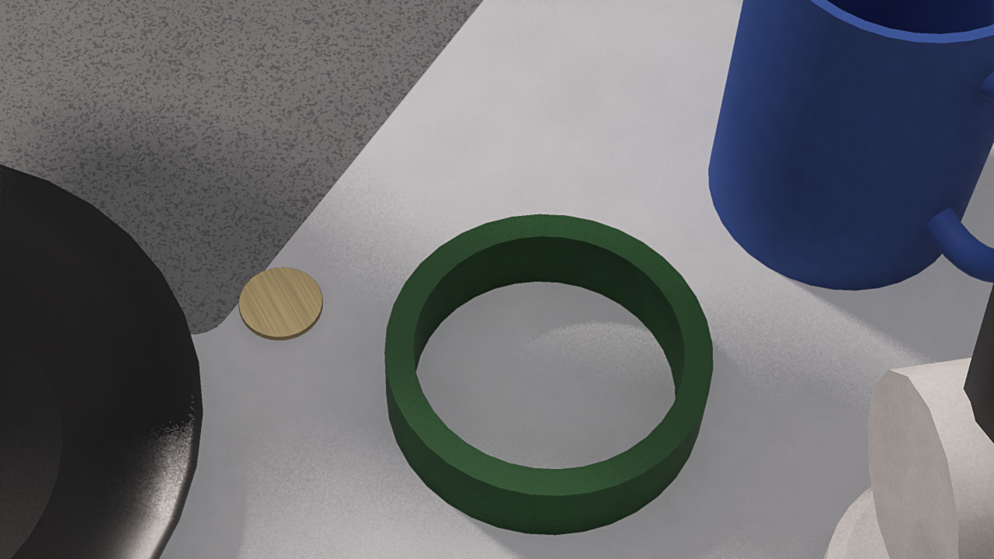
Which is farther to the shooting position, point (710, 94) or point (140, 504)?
point (710, 94)

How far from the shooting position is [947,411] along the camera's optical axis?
395mm

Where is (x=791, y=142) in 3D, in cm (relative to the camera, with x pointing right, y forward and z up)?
(8.2, 51.5, 3.8)

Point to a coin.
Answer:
(280,303)

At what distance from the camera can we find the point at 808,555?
0.51 metres

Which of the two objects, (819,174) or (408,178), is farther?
(408,178)

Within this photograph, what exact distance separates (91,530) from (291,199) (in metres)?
0.13

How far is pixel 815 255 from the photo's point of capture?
54.8 cm

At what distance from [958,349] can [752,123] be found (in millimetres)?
94

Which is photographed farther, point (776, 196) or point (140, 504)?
point (776, 196)

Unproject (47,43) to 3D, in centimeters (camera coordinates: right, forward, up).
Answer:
(-14.6, 60.3, 7.7)

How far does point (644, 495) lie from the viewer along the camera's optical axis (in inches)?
20.11

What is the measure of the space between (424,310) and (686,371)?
0.08m

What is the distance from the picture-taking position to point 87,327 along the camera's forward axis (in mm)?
532

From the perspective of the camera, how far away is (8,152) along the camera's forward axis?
0.58 metres

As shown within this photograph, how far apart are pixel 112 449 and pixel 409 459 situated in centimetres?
8.2

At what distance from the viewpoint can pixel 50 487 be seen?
51.1cm

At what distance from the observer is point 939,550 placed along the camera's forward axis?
40.1cm
